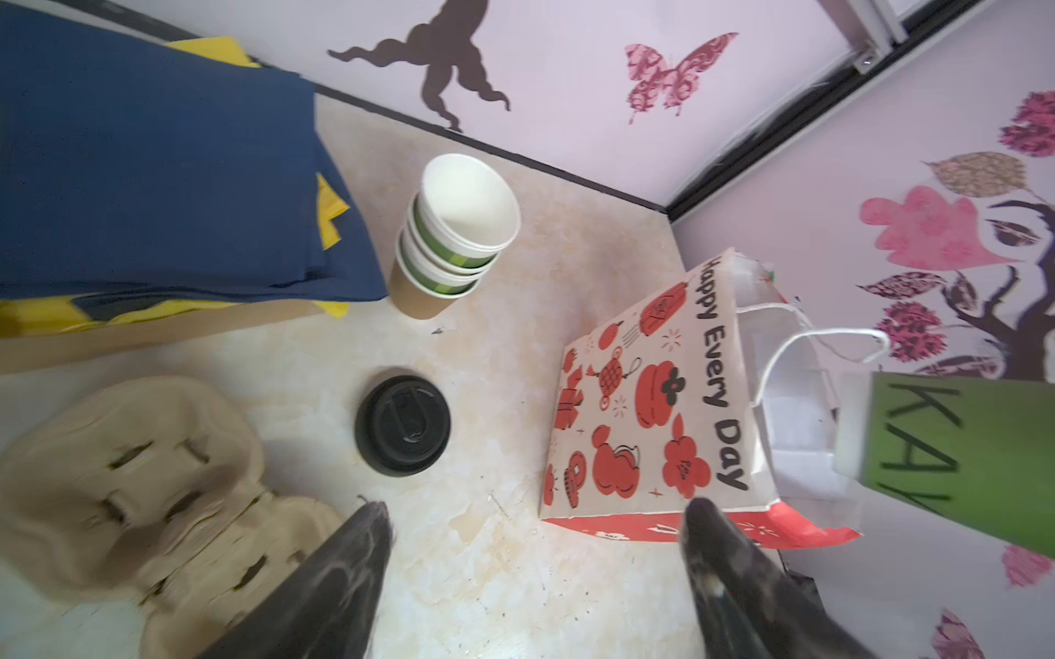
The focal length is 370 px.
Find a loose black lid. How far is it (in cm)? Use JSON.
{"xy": [402, 425], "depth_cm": 34.5}
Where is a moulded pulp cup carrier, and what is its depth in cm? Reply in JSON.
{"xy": [132, 484], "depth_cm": 24.3}
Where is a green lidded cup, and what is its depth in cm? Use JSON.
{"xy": [959, 456], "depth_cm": 18.1}
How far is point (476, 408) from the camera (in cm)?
42.3
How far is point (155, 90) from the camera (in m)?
0.302
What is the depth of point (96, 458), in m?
0.230
